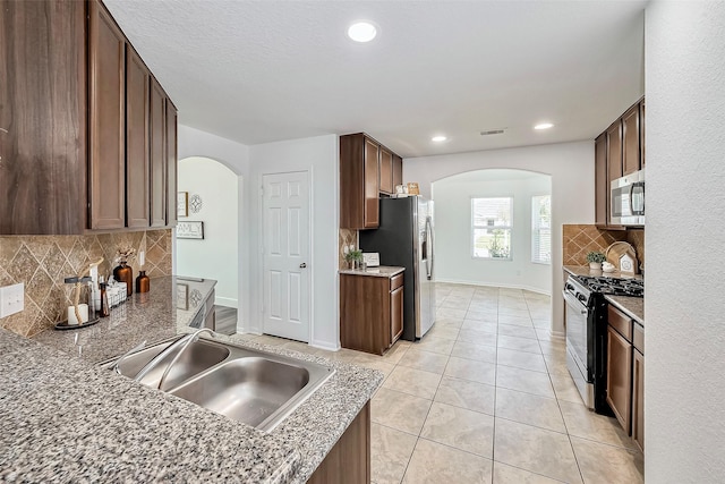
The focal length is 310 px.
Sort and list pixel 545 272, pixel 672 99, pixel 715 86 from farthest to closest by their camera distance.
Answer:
pixel 545 272 → pixel 672 99 → pixel 715 86

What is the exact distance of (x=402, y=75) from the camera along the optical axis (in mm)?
2100

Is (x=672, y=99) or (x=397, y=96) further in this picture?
(x=397, y=96)

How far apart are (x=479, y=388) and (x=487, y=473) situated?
0.96 m

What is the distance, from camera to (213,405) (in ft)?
3.91

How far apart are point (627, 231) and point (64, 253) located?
4932mm

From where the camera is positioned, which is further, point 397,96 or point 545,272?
point 545,272

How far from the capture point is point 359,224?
3520mm

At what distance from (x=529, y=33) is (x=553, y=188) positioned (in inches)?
106

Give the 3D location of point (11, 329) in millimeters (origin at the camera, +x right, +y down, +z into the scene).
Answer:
(-1470, 366, 1306)

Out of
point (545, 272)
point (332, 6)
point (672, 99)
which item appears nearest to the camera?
point (672, 99)

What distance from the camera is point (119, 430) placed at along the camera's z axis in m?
0.53

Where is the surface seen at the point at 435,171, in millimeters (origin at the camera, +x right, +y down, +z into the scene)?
(1047, -1007, 4465)

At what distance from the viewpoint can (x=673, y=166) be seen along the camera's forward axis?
1209 mm

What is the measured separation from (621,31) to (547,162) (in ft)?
8.00

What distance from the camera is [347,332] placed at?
11.7 feet

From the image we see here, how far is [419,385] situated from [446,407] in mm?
358

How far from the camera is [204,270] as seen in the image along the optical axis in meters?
5.62

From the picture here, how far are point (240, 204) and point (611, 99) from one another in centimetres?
394

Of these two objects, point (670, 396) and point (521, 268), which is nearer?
point (670, 396)

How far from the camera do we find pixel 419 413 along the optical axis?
7.70 feet

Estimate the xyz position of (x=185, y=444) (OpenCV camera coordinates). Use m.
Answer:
(-0.29, 0.33, 0.50)

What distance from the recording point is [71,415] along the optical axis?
1.85ft
